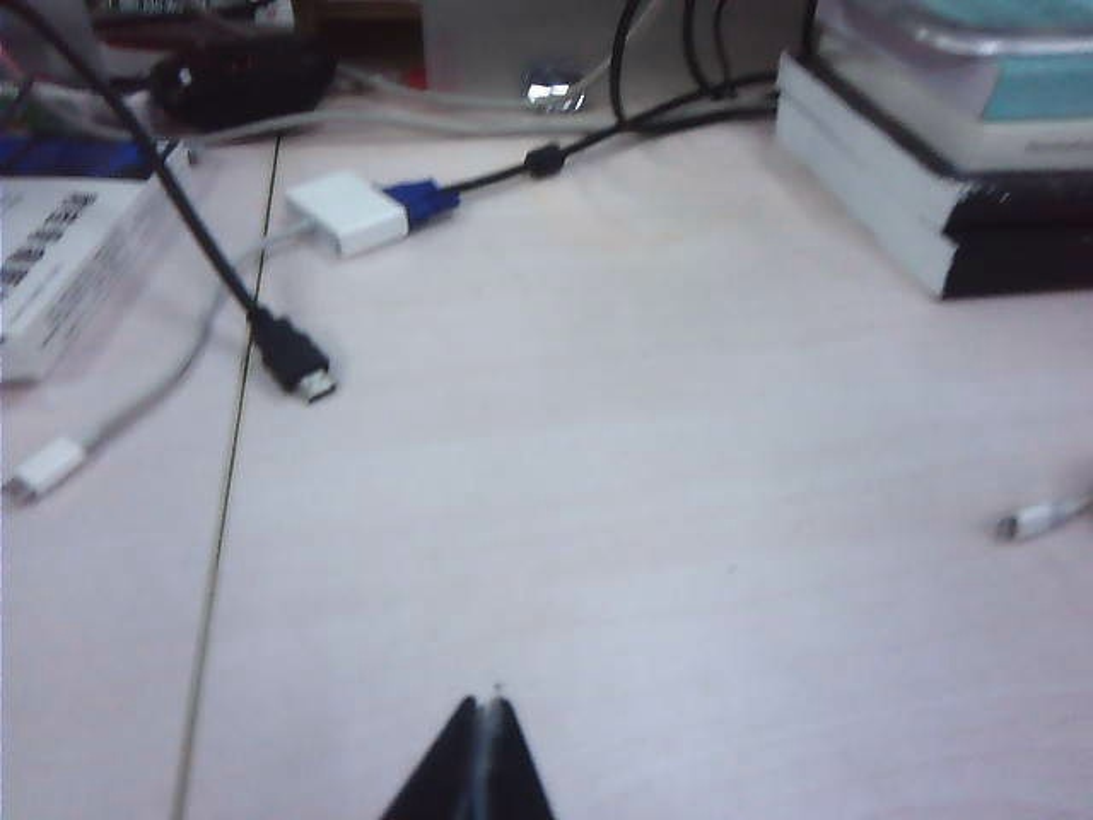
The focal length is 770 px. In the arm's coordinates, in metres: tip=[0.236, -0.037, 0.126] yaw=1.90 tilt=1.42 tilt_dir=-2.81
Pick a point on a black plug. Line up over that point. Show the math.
Black plug: pixel (294, 359)
Spot straight below the gripper: below the picture
Error right in the picture ≈ -0.100 m
Error up in the picture ≈ 0.206 m
Picture right, in the arm's axes = (cos(yaw), sin(yaw)) = (cos(1.90), sin(1.90)) = (-0.323, 0.946)
Picture up, in the arm's axes = (-sin(yaw), cos(yaw)) = (-0.946, -0.323)
Move = error right × picture right + error up × picture up = -0.100 × (-0.323, 0.946) + 0.206 × (-0.946, -0.323) = (-0.163, -0.161) m
Goal = tip + move = (0.236, -0.037) + (-0.163, -0.161) = (0.073, -0.198) m
Distance to move = √((-0.163)² + (-0.161)²) = 0.229 m
Lined up before moving (within 0.02 m)? 0.229 ≥ 0.02, so no
